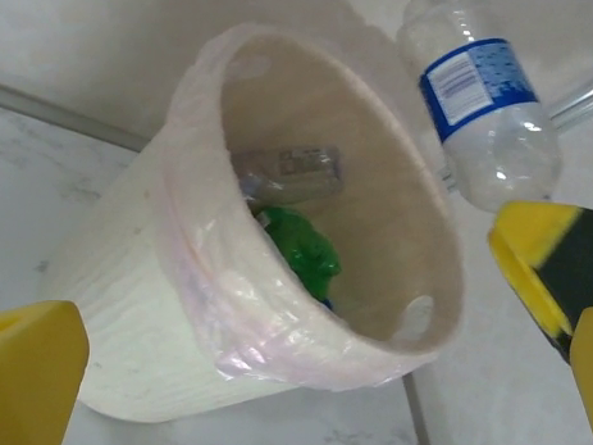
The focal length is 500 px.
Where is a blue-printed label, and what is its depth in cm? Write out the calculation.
Position in the image: (480, 80)
Edges: (428, 103), (519, 65)
Apparent span = sqrt((519 - 428)^2 + (103 - 65)^2) = 99 px
Real span ≈ 5.1 cm
Distance = focal length * real span / apparent span = 500 * 5.1 / 99 = 25.8 cm
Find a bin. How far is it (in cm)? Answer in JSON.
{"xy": [201, 321], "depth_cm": 29.1}
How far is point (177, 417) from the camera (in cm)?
45.2
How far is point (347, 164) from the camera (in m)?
0.509
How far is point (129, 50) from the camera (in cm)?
53.1
